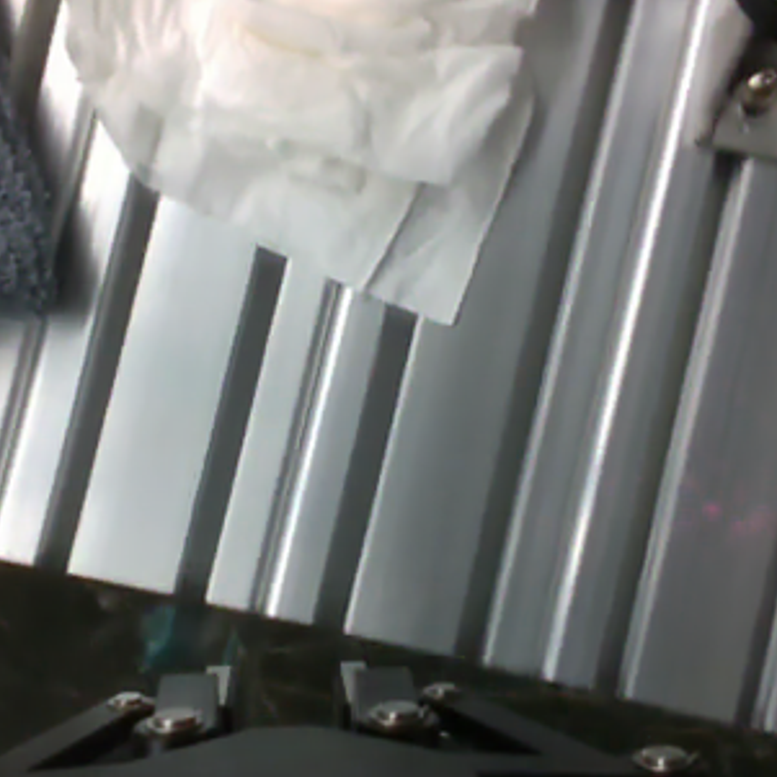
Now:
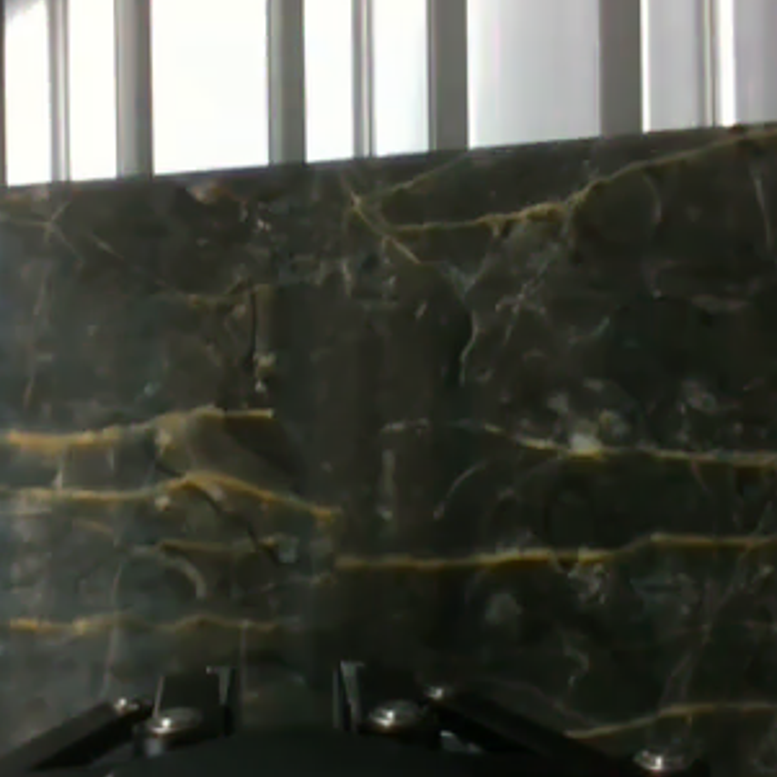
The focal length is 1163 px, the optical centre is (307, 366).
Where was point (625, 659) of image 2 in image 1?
out of view
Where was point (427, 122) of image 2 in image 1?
[314, 598]
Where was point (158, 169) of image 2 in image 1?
[72, 570]
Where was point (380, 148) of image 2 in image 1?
[270, 608]
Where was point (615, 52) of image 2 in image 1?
[477, 587]
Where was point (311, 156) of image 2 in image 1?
[209, 597]
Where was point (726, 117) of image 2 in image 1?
[548, 666]
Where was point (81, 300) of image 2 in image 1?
out of view
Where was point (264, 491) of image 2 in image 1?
out of view
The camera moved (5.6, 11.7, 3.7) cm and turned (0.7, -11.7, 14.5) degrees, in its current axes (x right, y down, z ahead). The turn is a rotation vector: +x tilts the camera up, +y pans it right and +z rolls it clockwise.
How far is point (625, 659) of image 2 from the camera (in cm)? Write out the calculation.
Match in image 1: out of view, so can't triangulate
Estimated depth ≈ 26.6 cm
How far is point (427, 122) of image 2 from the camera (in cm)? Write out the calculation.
Match in image 1: (314, 598)
Lens distortion: small
Without the rotation = (314, 598) rotated by (-0.7, 11.7, -14.5) degrees = (615, 579)
Parallax in y = 579 − 122 = 457 px
Pixels from centre = 579 − 366 = 213 px
Depth = (focal length × move down − pixels from centre × move ahead) / parallax = (1163 × 11.7 − 213 × 3.7) / 457 = (13607.1 − 788.1) / 457 = 12819 / 457 = 28.1 cm
